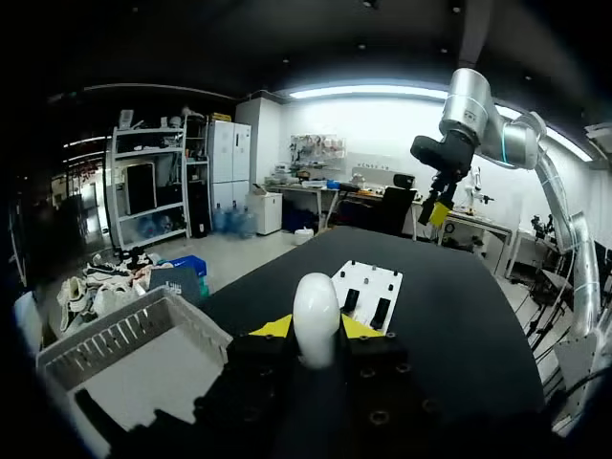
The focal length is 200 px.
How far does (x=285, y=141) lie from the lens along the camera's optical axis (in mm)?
3720

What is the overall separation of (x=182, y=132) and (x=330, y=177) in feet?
8.64

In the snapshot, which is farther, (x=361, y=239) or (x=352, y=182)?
(x=352, y=182)

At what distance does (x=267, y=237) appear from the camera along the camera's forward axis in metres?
2.95

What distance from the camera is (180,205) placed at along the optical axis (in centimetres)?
246.7

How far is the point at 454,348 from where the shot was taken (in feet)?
0.86

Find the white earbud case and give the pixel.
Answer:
[316,316]

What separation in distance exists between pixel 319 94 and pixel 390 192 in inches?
87.08

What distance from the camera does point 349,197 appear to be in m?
3.01

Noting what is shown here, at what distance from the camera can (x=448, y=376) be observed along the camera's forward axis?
208 mm

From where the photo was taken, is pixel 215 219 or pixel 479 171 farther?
pixel 215 219

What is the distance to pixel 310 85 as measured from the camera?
8.946 ft

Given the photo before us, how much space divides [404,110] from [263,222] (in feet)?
9.58

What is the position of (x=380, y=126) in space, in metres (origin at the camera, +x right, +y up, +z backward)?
(0.997, 1.900, -2.870)

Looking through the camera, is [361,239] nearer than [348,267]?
No

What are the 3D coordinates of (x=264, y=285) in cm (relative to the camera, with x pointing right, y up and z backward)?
(-12.6, -10.0, -43.6)

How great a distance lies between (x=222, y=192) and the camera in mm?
3042
